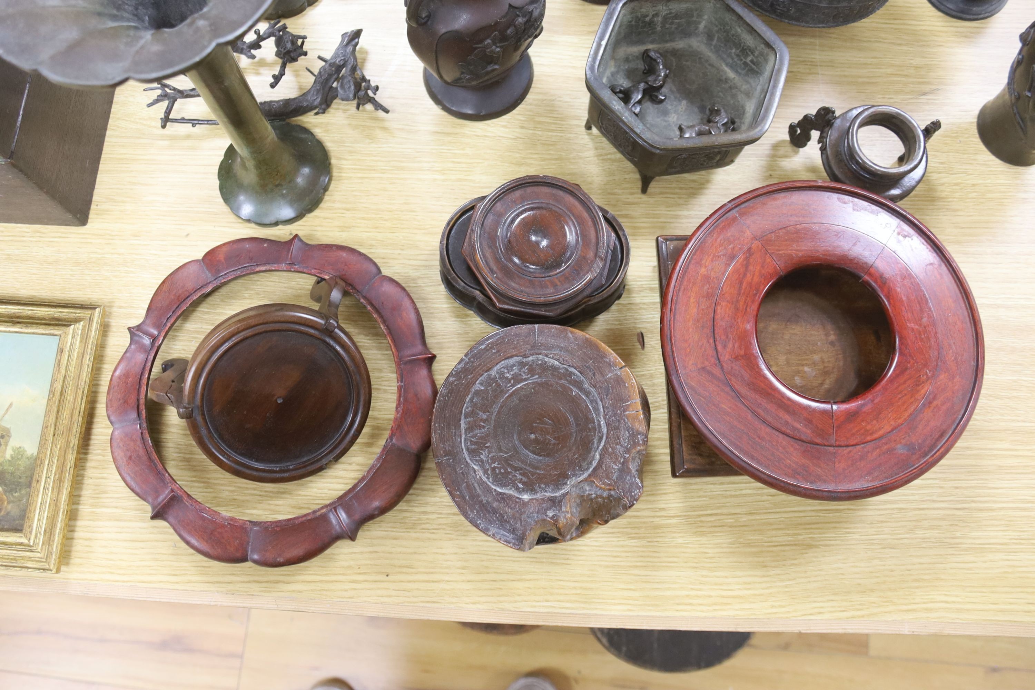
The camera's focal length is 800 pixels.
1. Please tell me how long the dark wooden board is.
194 millimetres.
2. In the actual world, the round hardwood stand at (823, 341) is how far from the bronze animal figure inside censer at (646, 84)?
266 millimetres.
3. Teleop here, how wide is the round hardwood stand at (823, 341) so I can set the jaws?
246 millimetres.
